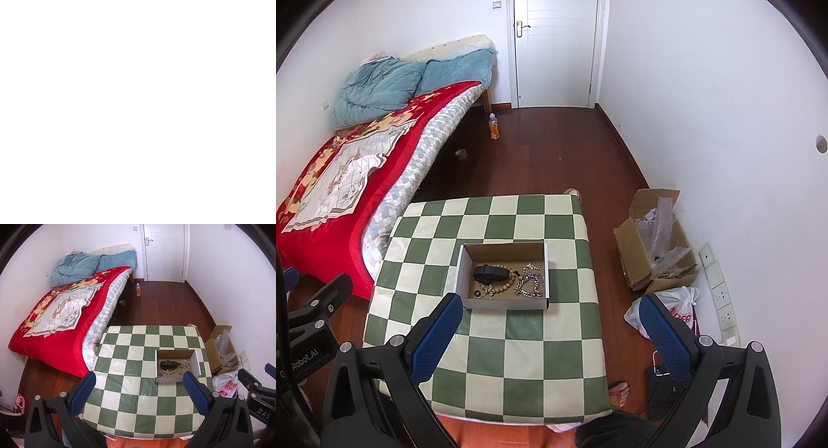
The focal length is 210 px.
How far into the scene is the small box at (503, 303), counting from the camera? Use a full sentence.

The small box at (503, 303) is at a depth of 38.6 centimetres.

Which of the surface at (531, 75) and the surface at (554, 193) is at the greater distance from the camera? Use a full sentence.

From the camera's viewpoint, the farther of the surface at (531, 75) and the surface at (554, 193) is the surface at (531, 75).

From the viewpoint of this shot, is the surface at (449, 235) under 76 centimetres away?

Yes.

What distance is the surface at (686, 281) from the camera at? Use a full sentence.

The surface at (686, 281) lies at roughly 74.8 centimetres from the camera.

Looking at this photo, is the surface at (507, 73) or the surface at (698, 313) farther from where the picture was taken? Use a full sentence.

Depth comparison of the surface at (507, 73) and the surface at (698, 313): the farther is the surface at (507, 73).

